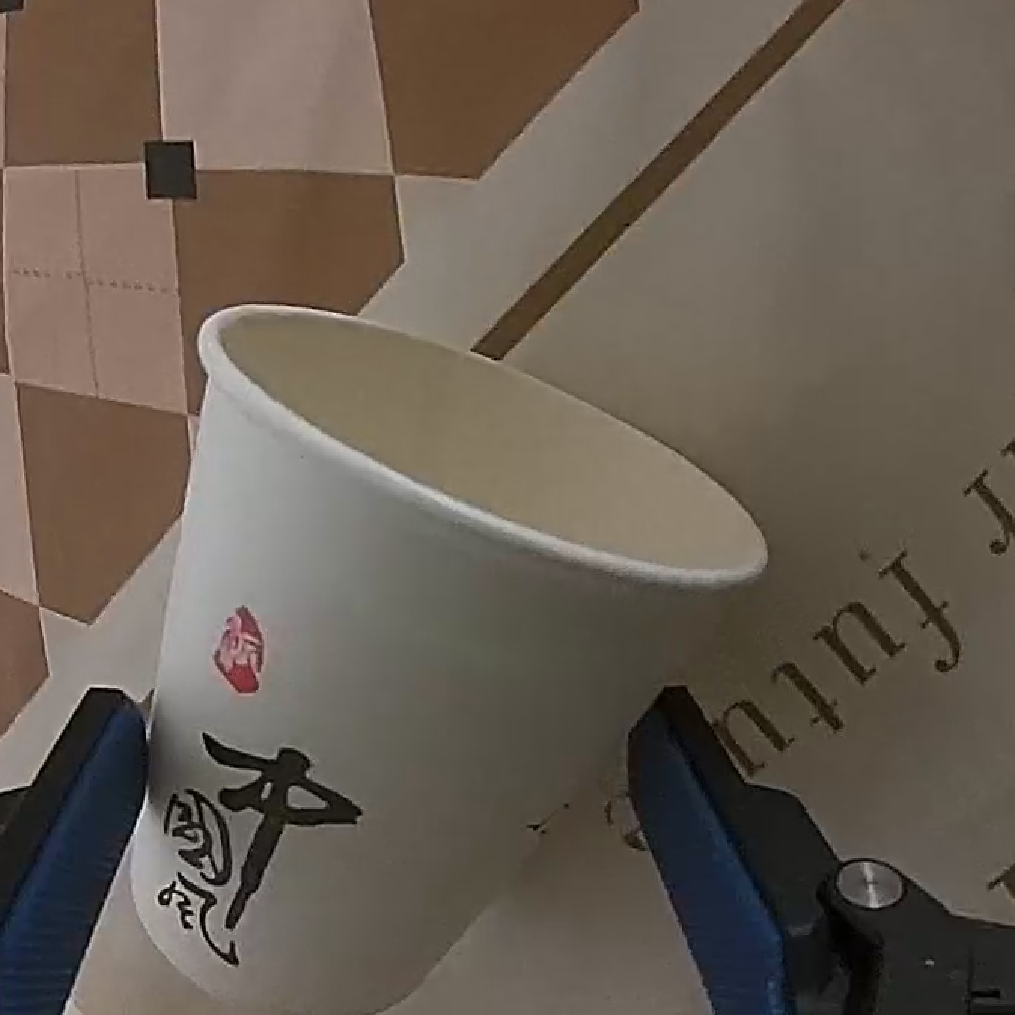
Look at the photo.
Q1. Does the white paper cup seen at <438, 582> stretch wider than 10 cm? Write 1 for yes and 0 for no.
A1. 0

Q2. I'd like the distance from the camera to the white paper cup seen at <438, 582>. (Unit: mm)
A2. Somewhere near 82 mm.

